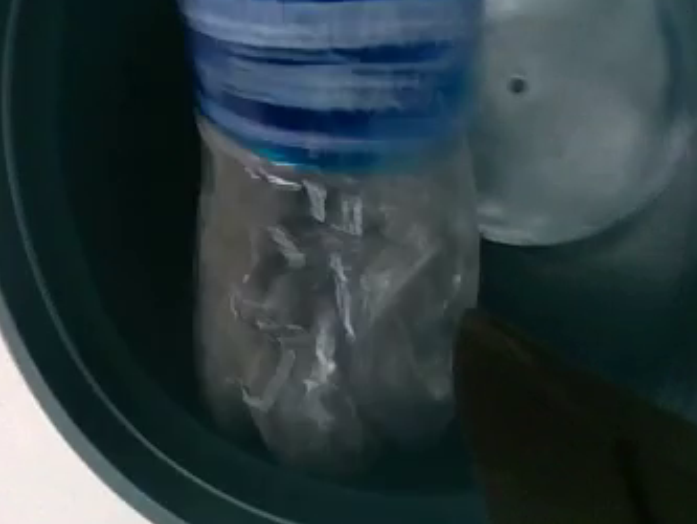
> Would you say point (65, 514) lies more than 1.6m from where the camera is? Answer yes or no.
no
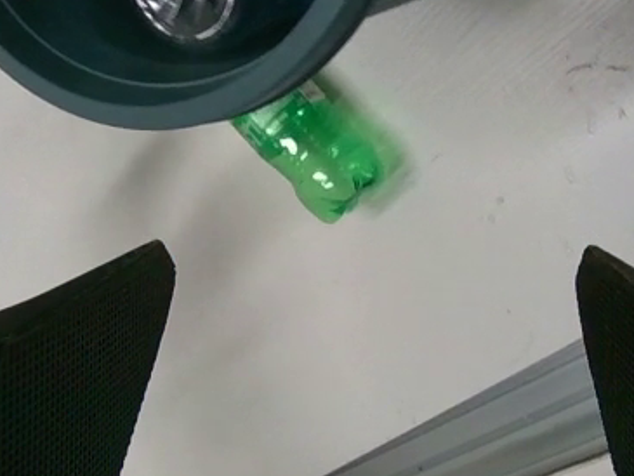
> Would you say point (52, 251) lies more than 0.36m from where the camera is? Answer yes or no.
yes
